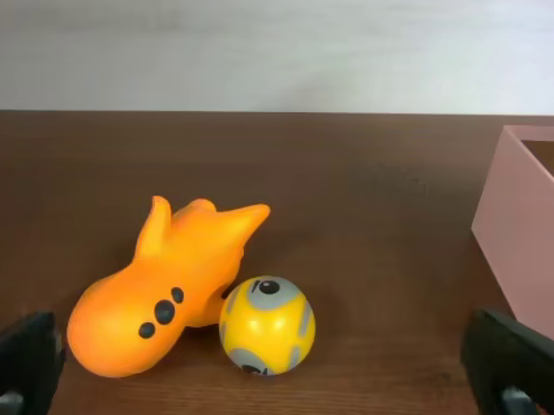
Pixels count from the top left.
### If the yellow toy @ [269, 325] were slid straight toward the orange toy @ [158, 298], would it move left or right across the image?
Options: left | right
left

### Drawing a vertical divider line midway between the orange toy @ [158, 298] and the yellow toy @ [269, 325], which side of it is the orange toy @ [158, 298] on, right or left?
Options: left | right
left

